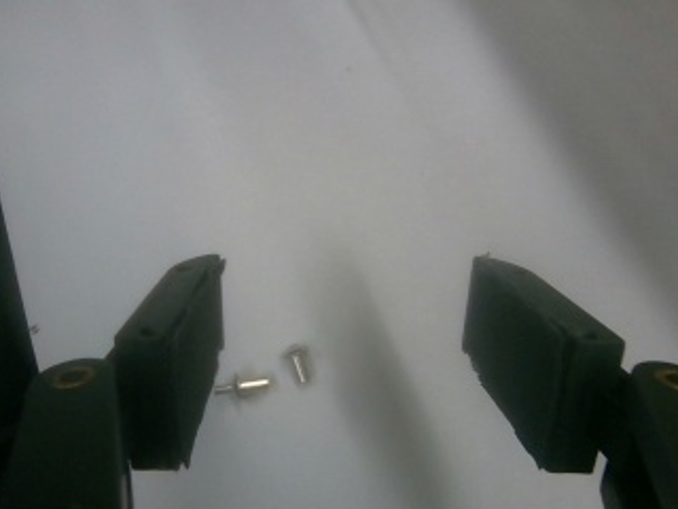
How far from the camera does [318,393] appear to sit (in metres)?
0.146

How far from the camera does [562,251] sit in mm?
162

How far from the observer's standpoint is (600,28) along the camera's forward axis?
0.189m

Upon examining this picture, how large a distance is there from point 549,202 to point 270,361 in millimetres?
111

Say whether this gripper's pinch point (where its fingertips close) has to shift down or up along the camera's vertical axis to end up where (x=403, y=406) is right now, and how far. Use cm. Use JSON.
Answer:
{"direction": "down", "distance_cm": 4.1}

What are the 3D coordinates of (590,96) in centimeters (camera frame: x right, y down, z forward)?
(9.4, -5.9, 18.0)

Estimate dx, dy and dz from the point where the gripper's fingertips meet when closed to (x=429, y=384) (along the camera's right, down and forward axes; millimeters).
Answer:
(28, 35, 36)

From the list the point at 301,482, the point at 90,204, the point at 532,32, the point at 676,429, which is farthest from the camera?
the point at 532,32

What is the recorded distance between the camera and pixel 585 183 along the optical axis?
0.557 ft

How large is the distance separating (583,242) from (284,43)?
13.5 cm

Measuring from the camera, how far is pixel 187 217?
163 mm

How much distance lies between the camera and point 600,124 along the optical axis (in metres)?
0.177

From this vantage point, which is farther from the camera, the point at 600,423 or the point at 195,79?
the point at 195,79

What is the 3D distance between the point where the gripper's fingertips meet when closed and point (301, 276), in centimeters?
4.7

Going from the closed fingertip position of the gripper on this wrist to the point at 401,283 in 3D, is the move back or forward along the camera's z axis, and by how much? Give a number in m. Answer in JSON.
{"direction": "forward", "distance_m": 0.045}

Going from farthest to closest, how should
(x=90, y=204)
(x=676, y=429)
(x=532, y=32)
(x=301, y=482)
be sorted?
(x=532, y=32) → (x=90, y=204) → (x=301, y=482) → (x=676, y=429)

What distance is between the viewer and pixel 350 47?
185mm

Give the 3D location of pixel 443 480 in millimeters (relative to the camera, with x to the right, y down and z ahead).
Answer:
(31, 68, 140)

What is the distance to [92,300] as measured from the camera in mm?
153

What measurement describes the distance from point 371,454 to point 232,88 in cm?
14.3

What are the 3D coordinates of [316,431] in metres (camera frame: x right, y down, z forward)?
(-0.007, 0.055, 0.143)

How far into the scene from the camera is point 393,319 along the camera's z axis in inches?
6.07

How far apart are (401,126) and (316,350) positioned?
0.291 feet

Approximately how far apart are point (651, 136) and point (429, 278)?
99 millimetres

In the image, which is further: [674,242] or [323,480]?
[674,242]

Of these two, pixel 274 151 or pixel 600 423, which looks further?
pixel 274 151

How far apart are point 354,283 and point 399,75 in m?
0.085
